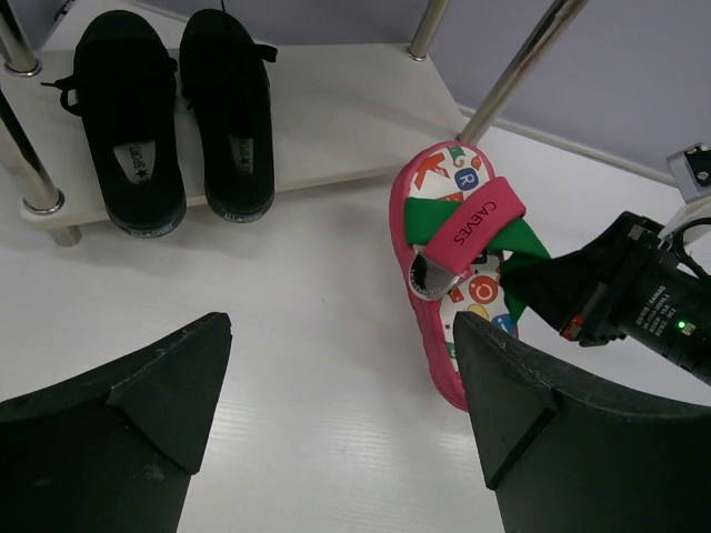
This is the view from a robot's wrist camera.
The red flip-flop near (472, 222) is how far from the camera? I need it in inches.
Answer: It's 14.2 in away.
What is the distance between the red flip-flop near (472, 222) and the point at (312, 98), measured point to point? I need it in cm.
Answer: approx 26.9 cm
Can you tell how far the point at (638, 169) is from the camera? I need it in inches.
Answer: Estimated at 29.5 in.
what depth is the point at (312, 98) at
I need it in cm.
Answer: Maybe 51.2 cm.
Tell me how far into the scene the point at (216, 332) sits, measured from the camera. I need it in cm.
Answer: About 13.7 cm from the camera.
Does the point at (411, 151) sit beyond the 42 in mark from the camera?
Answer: No.
